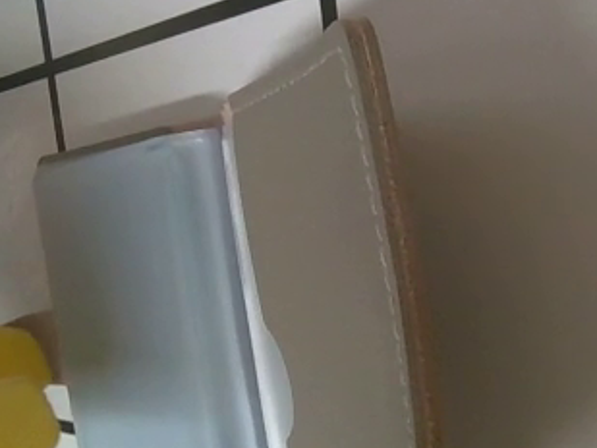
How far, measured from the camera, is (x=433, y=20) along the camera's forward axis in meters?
0.126

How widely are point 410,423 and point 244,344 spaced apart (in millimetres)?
62

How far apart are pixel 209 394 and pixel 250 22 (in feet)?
0.249

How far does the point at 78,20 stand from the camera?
0.201 m

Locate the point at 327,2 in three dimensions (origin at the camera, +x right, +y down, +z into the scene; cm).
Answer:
(0.6, -4.1, 14.3)

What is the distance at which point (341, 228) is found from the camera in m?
0.115

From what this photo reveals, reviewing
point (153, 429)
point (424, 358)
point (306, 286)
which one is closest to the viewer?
point (424, 358)

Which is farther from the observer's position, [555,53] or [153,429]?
[153,429]

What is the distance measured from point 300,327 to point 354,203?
0.033m

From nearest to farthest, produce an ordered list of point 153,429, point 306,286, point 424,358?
point 424,358
point 306,286
point 153,429

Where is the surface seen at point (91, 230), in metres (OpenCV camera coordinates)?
(-0.047, 0.002, 0.187)

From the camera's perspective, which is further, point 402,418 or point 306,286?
point 306,286

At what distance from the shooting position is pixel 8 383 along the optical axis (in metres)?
0.156

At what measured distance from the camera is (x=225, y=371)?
6.17 inches

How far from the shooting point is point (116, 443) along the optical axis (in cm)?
19.0

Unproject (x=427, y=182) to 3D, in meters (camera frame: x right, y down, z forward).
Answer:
(0.022, -0.007, 0.130)

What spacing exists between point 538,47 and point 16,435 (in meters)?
0.119

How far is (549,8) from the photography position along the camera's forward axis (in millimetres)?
111

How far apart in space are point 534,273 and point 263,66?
0.231 feet

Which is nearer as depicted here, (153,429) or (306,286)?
(306,286)

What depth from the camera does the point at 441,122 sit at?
0.127 metres

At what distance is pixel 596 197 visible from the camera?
0.358 feet

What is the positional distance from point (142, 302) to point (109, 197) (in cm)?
2.5
